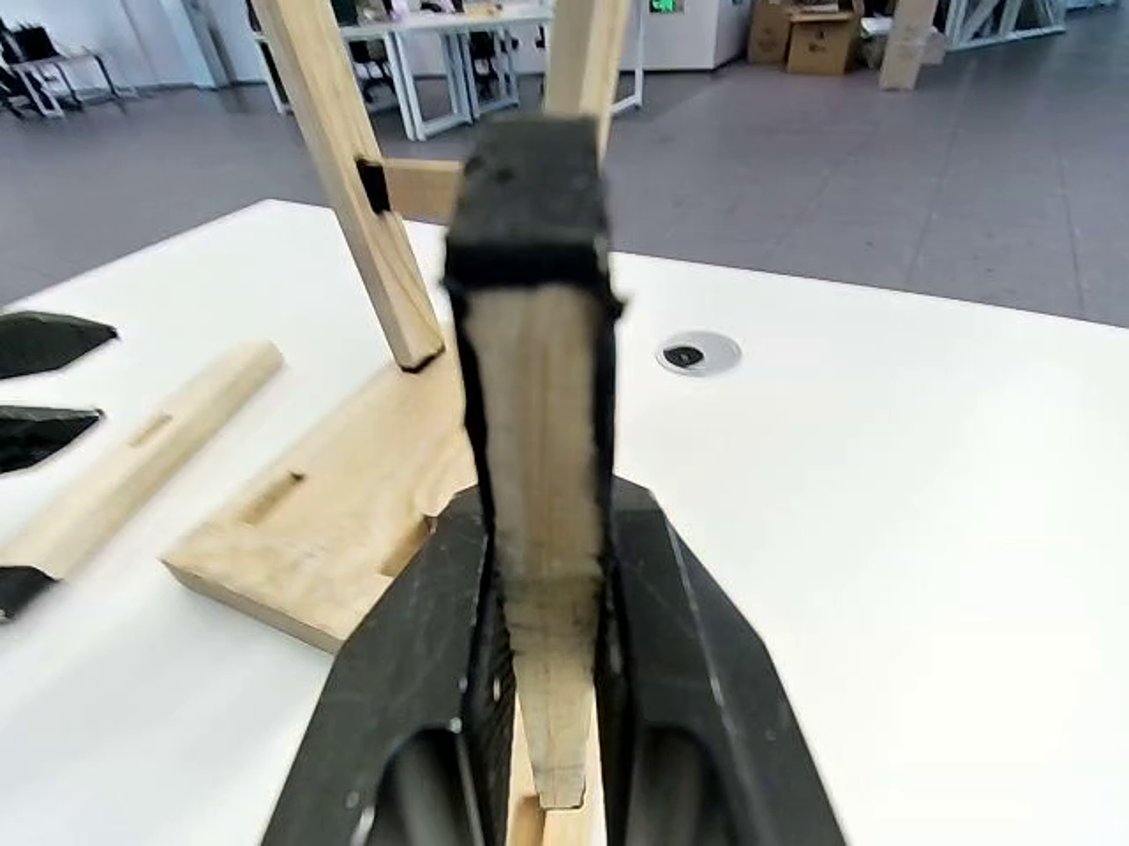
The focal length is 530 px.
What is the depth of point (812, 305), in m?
0.406
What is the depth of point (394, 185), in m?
0.291
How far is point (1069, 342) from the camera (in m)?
0.342
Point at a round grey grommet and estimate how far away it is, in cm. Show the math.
Position in the image: (692, 353)
Opposite edges: (658, 354), (740, 354)
Apparent size = 740 - 658 = 82 px
Physical size: about 5.6 cm
Depth = focal length * physical size / apparent size = 530 * 5.6 / 82 = 36.2 cm
